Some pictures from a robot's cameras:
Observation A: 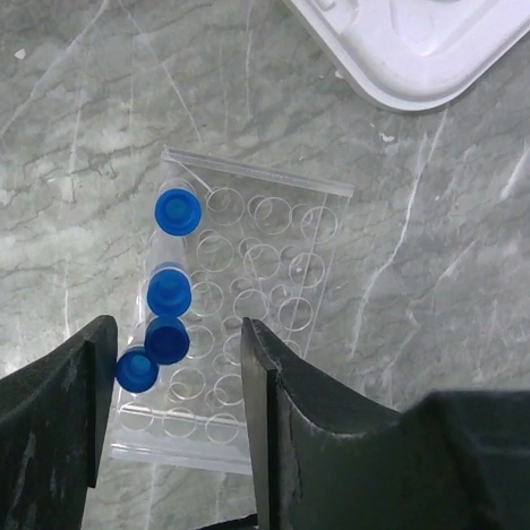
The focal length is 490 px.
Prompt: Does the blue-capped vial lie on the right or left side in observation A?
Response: left

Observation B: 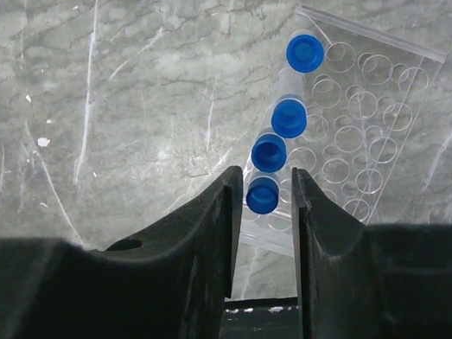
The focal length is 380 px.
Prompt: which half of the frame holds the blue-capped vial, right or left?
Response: right

